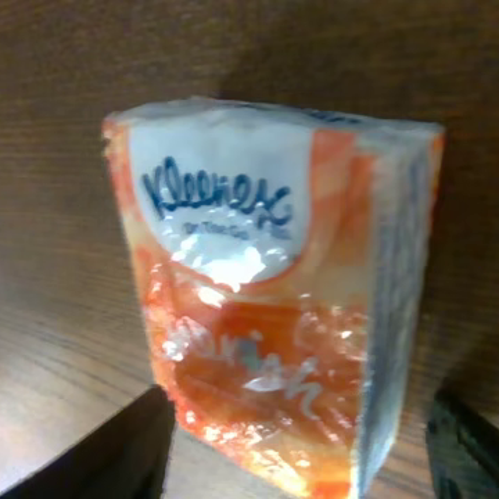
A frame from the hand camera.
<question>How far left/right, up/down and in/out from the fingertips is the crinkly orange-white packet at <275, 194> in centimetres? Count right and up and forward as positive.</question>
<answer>[-0.3, 5.2, -1.1]</answer>
